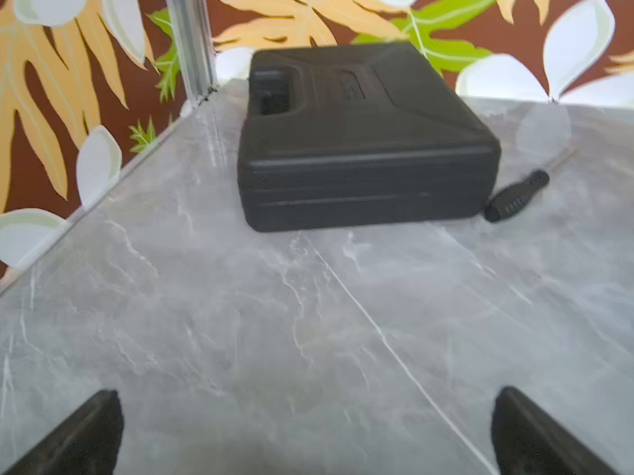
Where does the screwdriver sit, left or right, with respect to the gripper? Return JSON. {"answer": "right"}
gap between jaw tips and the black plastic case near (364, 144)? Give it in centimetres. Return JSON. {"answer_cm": 19}
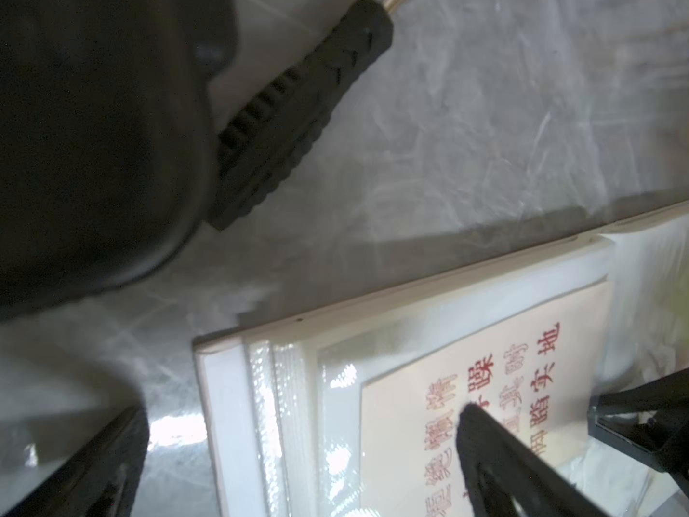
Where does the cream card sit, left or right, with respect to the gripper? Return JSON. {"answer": "right"}
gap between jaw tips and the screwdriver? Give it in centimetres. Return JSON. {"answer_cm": 8}
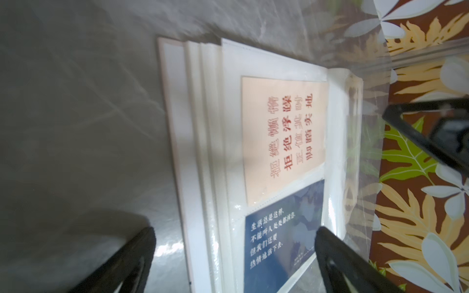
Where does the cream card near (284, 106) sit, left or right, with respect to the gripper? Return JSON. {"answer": "right"}
